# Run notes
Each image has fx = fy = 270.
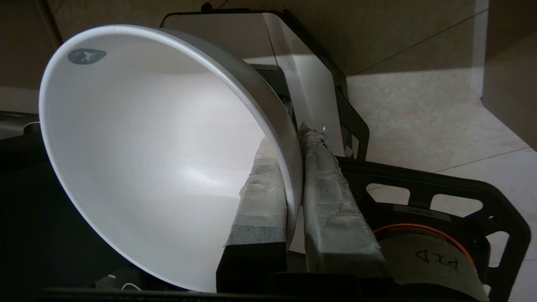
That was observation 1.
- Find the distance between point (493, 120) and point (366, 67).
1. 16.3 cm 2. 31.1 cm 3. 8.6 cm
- 2
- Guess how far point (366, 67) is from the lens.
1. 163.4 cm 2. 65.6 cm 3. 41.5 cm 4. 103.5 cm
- 2
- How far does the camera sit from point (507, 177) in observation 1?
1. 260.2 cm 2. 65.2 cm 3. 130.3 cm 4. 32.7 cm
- 2
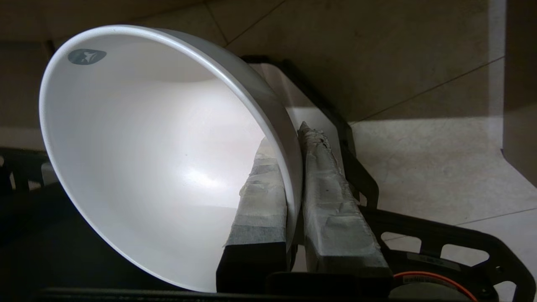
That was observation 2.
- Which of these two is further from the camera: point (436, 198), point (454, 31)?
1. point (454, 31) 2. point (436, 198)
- 2
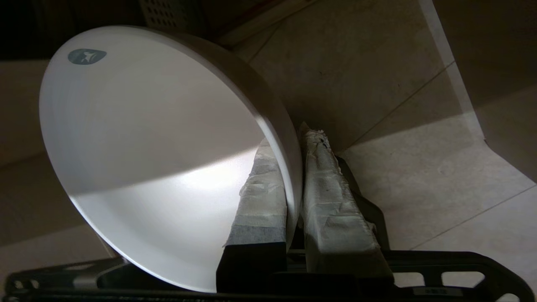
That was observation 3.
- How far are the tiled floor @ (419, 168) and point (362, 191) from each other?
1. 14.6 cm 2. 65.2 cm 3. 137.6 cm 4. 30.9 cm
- 1
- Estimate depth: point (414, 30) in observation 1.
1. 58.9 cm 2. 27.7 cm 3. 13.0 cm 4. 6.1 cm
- 1
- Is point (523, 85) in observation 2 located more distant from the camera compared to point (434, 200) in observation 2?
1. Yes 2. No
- 2
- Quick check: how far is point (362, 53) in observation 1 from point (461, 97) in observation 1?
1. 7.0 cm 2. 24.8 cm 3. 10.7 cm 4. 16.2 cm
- 2
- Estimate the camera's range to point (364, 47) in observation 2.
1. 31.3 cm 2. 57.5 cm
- 2
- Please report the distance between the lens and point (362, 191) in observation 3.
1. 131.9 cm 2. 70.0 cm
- 2
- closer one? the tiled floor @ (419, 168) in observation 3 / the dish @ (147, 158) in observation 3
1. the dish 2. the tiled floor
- 1
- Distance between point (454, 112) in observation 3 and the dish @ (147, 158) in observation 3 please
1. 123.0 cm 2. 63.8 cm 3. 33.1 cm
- 2
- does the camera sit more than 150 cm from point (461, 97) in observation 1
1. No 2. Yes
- 1
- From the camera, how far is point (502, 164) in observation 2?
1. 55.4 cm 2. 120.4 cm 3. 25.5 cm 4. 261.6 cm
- 1
